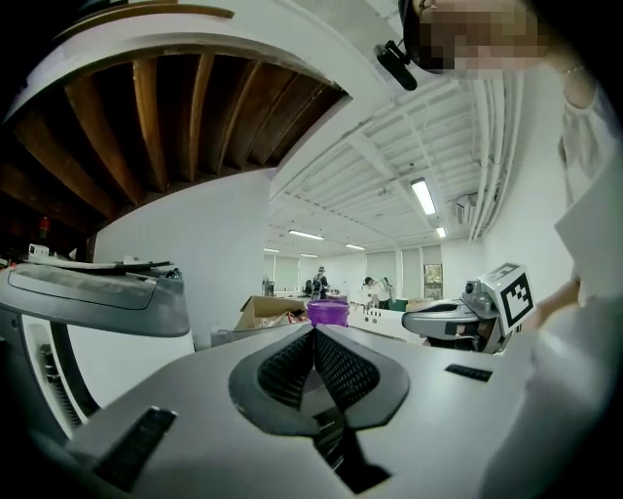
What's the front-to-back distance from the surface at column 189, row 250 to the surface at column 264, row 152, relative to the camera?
Approx. 0.26 meters
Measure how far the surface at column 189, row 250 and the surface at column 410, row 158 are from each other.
Approx. 2.80 meters
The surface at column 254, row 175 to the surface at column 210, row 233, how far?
Approx. 0.87 meters
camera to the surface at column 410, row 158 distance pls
Approx. 1.55 meters
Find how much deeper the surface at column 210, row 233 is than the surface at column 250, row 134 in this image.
Approx. 0.27 meters
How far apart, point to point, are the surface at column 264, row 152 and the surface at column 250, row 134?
Approx. 0.40 meters
